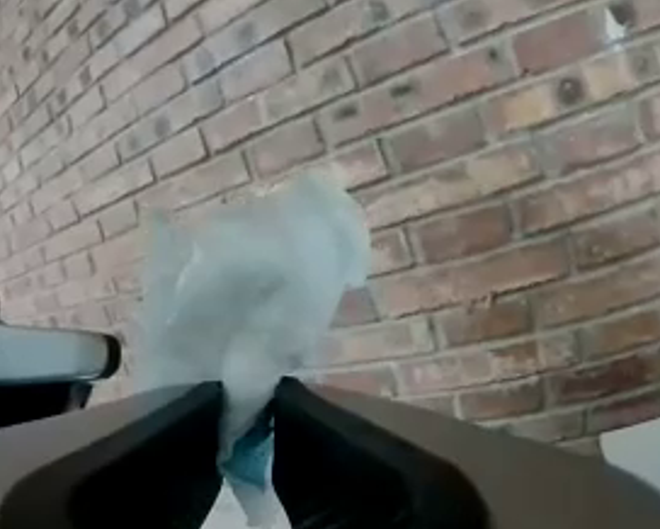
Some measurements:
Input: Is the camera closer to the spot at (x=493, y=314) than to the spot at (x=115, y=265)? Answer yes or no.
Output: yes
Input: Which is closest to the camera between the spot at (x=578, y=224) and the spot at (x=471, y=331)?
Output: the spot at (x=578, y=224)
Input: Give me the range from the camera to the spot at (x=282, y=32).
Output: 17 in
Input: Could you estimate how far the spot at (x=537, y=287) is from the camera?
Output: 17 in
Input: So how far away from us is the spot at (x=544, y=374) in this picture?
Output: 18 in
Input: What distance separates the spot at (x=537, y=287) from the spot at (x=578, y=224)?
Output: 3 in
